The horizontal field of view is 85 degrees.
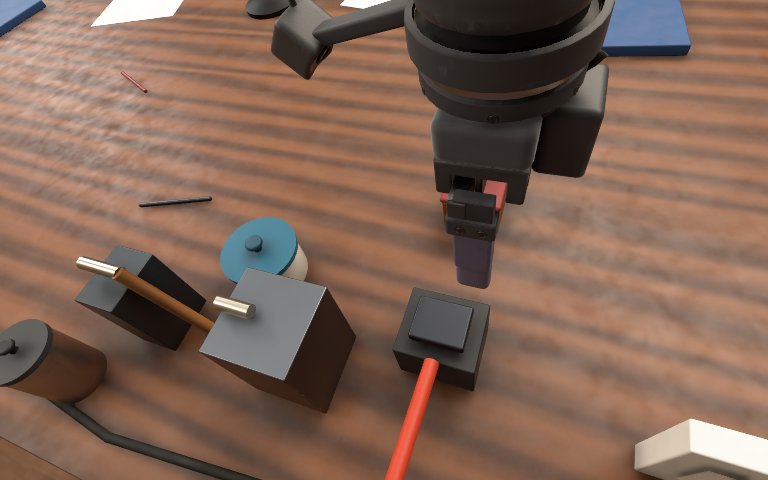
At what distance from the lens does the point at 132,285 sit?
1.550 ft

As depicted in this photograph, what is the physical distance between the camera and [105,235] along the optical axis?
722 millimetres

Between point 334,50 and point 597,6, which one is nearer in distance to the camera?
point 597,6

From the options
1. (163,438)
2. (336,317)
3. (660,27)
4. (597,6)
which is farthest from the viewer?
(660,27)

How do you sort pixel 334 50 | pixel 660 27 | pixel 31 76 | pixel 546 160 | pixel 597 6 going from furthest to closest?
pixel 31 76 > pixel 334 50 > pixel 660 27 > pixel 546 160 > pixel 597 6

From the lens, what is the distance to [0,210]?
809 millimetres

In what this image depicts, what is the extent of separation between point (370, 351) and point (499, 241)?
0.234 meters

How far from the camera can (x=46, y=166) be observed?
865mm

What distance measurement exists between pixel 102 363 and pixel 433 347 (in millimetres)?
460

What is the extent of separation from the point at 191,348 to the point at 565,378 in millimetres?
480

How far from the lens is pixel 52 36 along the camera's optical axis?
1.222m

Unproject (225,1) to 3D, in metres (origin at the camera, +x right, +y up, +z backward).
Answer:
(-0.441, 0.664, -1.159)

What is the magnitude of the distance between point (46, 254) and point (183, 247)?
10.31 inches

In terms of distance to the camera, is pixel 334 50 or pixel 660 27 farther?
pixel 334 50

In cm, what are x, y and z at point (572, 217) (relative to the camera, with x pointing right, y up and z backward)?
(26.5, 3.2, -58.6)

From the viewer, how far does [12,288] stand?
68.9cm

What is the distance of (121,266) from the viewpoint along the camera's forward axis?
1.647 ft

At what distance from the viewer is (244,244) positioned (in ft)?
1.892

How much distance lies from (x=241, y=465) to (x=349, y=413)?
0.135m

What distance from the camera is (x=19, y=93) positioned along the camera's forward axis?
106.1 centimetres

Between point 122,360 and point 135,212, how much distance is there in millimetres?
282

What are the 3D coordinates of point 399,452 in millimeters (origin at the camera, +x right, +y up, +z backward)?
(14, -190, -372)
